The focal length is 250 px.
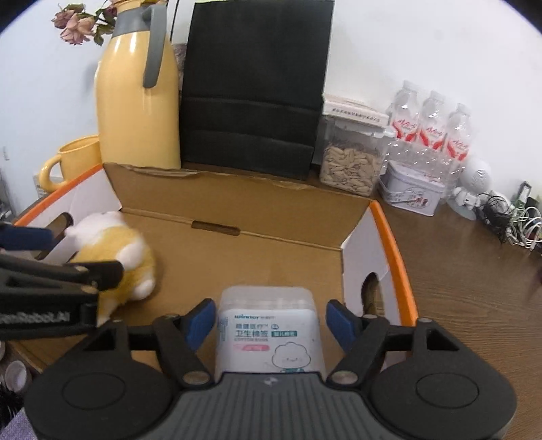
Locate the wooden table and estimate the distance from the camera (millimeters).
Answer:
[474, 288], 249 millimeters

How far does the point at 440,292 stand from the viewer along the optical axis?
0.783ft

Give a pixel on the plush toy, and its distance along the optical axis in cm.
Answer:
(115, 250), 15.7 cm

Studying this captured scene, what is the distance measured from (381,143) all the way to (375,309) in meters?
0.285

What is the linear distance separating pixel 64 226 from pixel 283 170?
345 mm

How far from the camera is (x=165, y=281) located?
8.48 inches

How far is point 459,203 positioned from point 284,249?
0.443 metres

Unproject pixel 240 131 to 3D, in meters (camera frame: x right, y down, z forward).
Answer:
(-0.054, -0.194, 0.403)

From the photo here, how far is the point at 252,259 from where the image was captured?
0.825 feet

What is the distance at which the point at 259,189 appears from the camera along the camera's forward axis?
0.245m

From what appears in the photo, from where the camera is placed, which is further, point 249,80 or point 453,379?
point 249,80

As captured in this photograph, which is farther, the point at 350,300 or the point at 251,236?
the point at 251,236

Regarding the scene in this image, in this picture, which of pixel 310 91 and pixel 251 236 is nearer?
pixel 251 236

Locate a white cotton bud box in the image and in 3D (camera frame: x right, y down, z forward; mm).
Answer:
(268, 325), at (-2, 46, 139)

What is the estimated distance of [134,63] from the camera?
23.5 centimetres

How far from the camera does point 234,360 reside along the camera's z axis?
12.0 centimetres

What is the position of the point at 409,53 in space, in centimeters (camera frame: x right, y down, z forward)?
(26.7, -37.1, 32.8)

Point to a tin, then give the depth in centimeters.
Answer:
[410,190], 37.0 centimeters

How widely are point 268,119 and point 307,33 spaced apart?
0.535 feet

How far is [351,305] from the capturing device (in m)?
0.203

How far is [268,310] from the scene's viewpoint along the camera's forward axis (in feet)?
0.482
